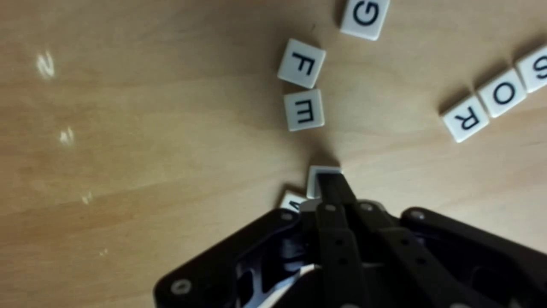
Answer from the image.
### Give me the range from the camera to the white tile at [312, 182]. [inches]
7

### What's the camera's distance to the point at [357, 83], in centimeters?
16

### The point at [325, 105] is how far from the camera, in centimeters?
16

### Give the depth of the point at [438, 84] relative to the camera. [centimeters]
16

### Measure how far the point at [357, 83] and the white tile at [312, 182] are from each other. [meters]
0.06

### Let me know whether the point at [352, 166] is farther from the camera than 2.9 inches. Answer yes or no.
yes

